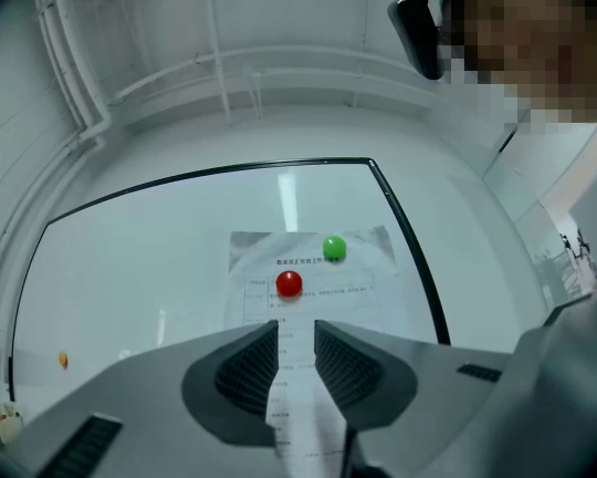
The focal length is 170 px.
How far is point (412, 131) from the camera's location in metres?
1.34

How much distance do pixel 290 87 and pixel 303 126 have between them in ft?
2.17

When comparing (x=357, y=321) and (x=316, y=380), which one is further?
(x=357, y=321)

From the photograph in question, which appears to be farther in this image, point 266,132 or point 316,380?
point 266,132

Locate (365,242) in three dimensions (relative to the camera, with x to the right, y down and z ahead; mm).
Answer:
(89, 5, 213)

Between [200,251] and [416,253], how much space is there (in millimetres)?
297

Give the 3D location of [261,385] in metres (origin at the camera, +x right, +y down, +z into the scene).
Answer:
(-0.023, 0.093, 0.084)

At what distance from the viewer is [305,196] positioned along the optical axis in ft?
0.84

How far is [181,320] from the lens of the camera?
0.528 feet

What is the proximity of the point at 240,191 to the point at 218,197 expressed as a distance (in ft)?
0.13

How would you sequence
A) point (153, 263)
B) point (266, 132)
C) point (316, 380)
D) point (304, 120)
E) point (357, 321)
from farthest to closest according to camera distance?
point (304, 120)
point (266, 132)
point (153, 263)
point (357, 321)
point (316, 380)

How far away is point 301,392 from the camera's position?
0.13 metres

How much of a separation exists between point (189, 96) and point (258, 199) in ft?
6.07

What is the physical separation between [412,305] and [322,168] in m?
0.26

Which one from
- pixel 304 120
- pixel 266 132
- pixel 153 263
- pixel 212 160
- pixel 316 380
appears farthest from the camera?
pixel 304 120

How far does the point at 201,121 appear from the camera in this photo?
1311 millimetres

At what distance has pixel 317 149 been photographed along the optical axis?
3.331 feet

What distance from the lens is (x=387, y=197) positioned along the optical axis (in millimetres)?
258

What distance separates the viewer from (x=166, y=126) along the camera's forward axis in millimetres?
1341

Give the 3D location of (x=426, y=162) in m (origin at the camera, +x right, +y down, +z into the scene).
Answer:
(0.989, -0.593, 1.048)

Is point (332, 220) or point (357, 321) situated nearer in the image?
point (357, 321)

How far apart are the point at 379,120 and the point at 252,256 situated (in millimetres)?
1931

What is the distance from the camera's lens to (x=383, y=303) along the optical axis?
6.82 inches
